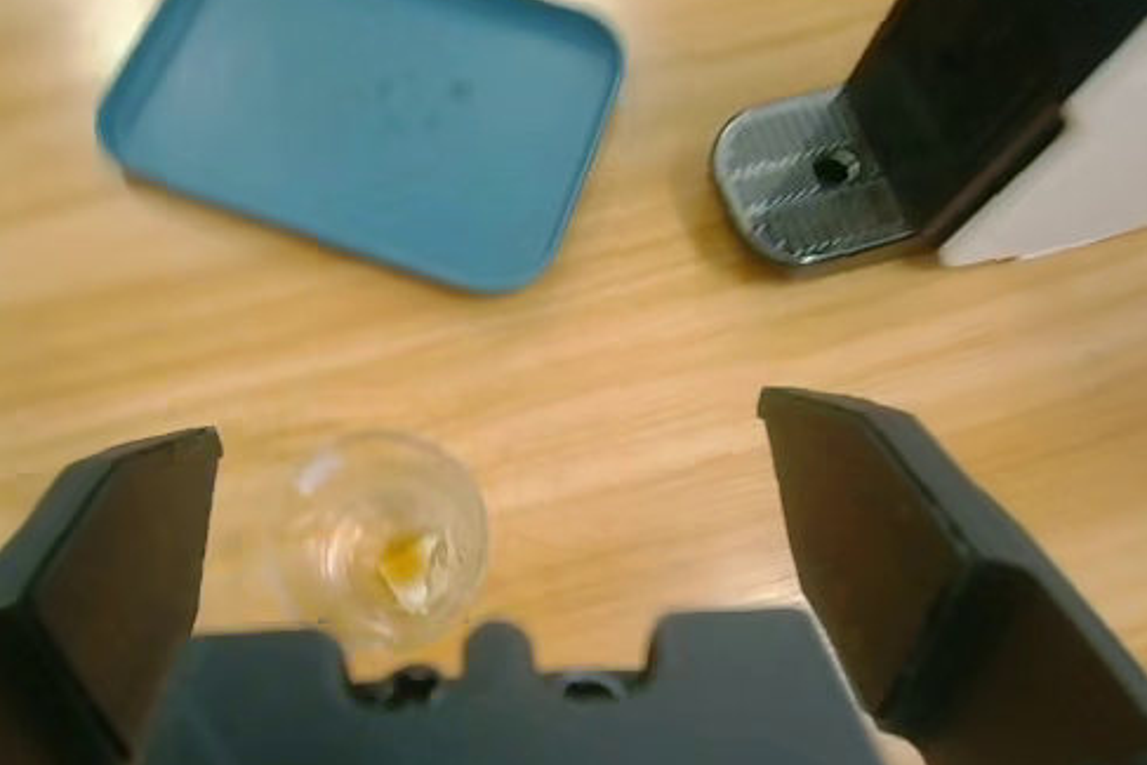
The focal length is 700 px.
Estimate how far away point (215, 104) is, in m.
0.359
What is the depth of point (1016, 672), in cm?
7.1
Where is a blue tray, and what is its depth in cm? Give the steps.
Location: (403, 111)
Edges: (150, 26), (585, 171)
Apparent size = √((585 − 150)² + (171 − 26)²) = 459 px
Real size ≈ 24.1 cm
Distance from the camera = focal length × real size ÷ apparent size = 700 × 24.1 ÷ 459 = 36.8 cm
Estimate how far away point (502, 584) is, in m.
0.304
